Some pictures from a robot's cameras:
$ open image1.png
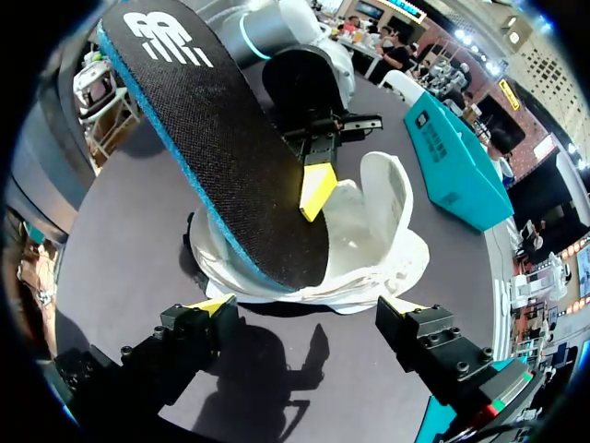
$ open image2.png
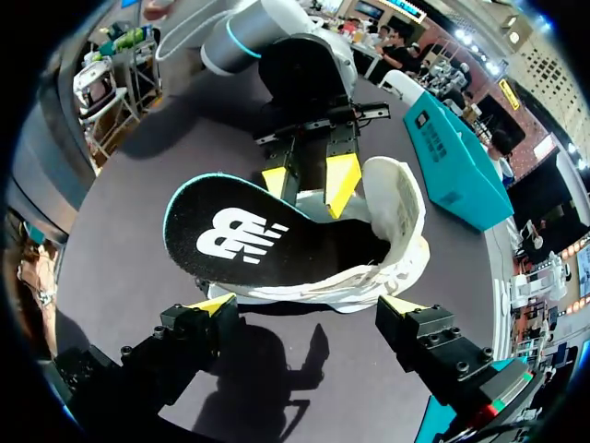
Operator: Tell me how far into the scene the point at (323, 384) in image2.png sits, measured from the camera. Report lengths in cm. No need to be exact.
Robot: 17
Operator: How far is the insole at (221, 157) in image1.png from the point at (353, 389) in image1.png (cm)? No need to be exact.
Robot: 27
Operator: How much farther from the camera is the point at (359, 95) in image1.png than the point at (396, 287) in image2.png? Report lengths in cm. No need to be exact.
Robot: 31
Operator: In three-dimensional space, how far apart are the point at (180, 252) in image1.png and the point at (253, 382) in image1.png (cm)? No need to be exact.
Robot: 17
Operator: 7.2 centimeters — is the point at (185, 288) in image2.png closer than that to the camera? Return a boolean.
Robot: false
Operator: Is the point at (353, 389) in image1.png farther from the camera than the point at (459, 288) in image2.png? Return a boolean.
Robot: false
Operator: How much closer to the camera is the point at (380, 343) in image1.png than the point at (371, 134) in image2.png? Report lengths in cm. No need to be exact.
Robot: 19
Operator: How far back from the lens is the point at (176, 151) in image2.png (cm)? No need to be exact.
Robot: 24
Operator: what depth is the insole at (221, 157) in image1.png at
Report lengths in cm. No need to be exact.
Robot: 7
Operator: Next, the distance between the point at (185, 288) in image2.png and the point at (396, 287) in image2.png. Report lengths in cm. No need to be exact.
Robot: 24
